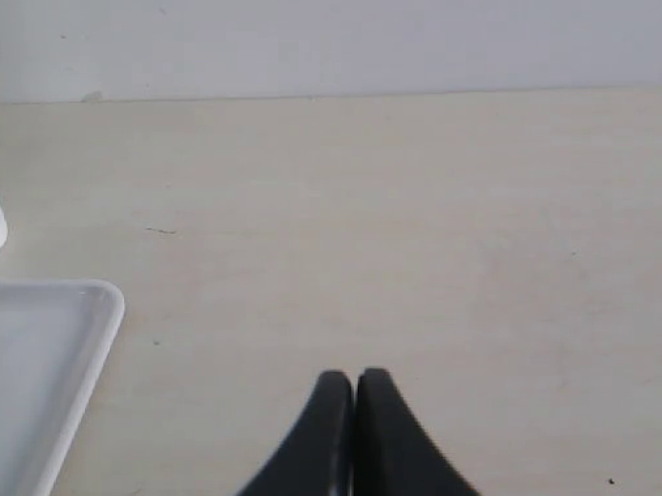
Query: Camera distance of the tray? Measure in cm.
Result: About 33.4 cm.
